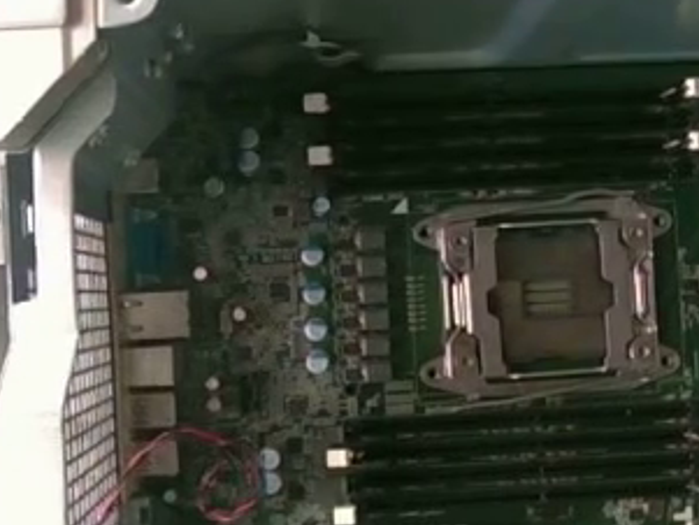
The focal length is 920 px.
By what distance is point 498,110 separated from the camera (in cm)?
36.1

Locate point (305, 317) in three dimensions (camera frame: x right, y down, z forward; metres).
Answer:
(-0.017, 0.021, 0.358)

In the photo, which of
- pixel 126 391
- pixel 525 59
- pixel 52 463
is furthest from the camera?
pixel 525 59

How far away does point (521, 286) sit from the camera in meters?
0.357

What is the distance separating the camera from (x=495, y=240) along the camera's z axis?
14.07 inches

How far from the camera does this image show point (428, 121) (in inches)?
14.18

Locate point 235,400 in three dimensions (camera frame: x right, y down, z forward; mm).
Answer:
(-44, 54, 355)

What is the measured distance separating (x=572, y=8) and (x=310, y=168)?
0.115m

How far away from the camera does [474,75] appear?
0.361 metres

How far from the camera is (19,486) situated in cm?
20.7

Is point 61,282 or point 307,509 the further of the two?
point 307,509

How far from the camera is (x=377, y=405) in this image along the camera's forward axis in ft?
1.173

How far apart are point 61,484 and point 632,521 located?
23.8 cm

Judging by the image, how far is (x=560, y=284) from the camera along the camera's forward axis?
1.172 feet

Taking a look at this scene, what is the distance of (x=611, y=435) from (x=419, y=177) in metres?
0.126

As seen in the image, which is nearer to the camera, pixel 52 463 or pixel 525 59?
pixel 52 463

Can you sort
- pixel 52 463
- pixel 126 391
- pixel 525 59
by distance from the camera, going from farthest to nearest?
1. pixel 525 59
2. pixel 126 391
3. pixel 52 463

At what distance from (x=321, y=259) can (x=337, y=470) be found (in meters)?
0.080

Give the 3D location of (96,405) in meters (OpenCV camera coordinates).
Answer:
(-0.082, 0.047, 0.298)

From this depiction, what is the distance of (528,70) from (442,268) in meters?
0.085

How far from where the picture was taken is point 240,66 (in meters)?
0.335

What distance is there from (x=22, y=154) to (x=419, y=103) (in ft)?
0.576

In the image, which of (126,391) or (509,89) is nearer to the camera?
(126,391)
